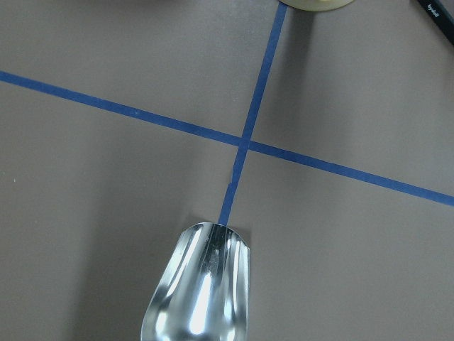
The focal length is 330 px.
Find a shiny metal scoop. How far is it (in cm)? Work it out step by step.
Location: (199, 300)
Opposite edges: (159, 281), (248, 283)
Size in the image = √((248 - 159)² + (283 - 281)²) = 89 px
Actual size ≈ 8.6 cm
Distance from the camera = focal length · actual size / size in the image = 330 · 8.6 / 89 = 31.9 cm
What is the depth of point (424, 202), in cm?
34.8
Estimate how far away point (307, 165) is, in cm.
34.6
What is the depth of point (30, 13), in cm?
34.4
